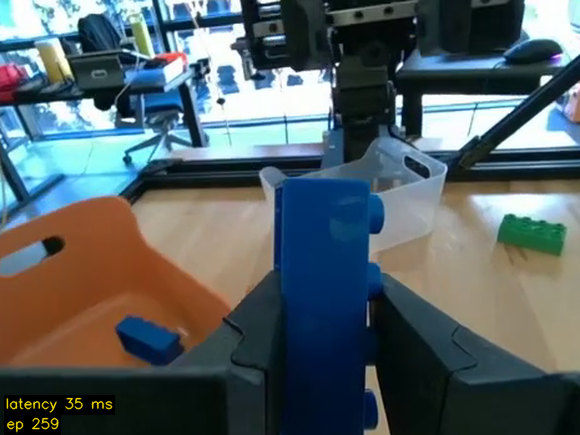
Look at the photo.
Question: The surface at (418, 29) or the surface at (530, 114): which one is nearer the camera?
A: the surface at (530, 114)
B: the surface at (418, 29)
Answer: B

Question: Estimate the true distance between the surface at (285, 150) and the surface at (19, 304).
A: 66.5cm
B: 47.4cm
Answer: B

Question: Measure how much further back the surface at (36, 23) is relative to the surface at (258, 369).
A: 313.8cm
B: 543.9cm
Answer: A

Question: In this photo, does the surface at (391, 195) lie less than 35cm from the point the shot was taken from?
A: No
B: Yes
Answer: A

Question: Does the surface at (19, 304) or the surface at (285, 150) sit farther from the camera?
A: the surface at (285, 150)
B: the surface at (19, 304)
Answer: A

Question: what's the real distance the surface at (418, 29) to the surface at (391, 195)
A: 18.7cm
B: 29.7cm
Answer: A

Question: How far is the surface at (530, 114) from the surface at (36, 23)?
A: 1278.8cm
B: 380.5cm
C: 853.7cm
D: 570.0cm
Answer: B

